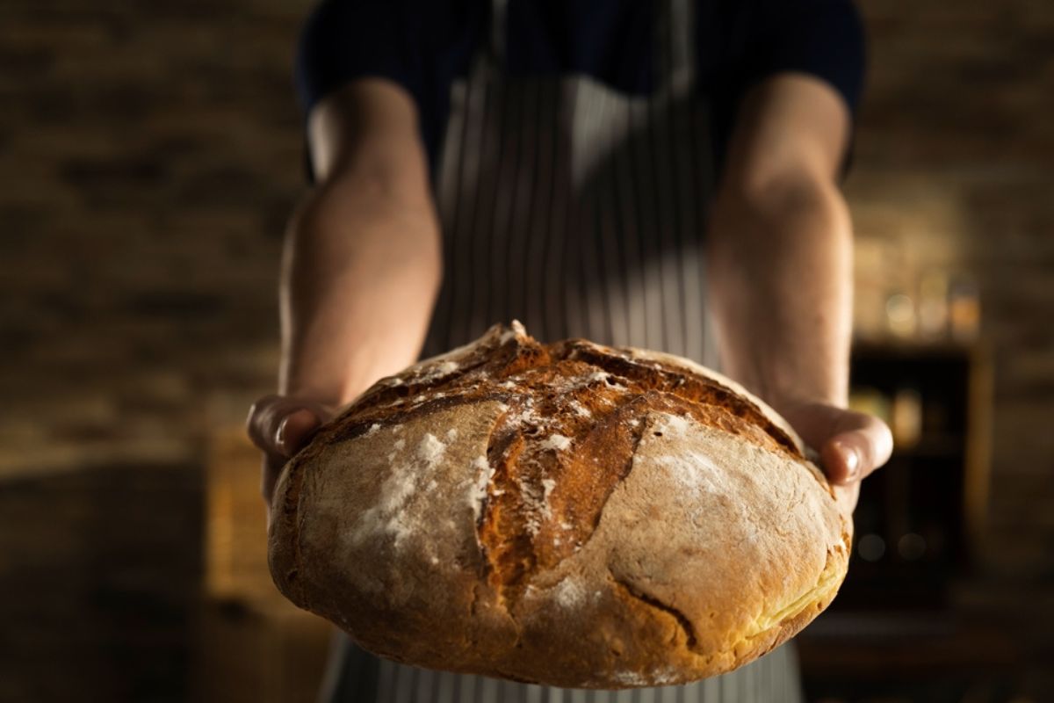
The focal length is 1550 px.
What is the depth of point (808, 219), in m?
1.071
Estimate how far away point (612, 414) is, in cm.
79.4
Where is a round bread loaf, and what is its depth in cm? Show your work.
Pixel: (560, 517)
Endpoints: (274, 503), (848, 529)
Apparent size = sqrt((848 - 274)**2 + (529 - 503)**2) = 575 px
Real size ~ 28.0 cm
Depth = focal length * real size / apparent size = 1550 * 28.0 / 575 = 75.5 cm
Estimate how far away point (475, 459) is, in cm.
76.4
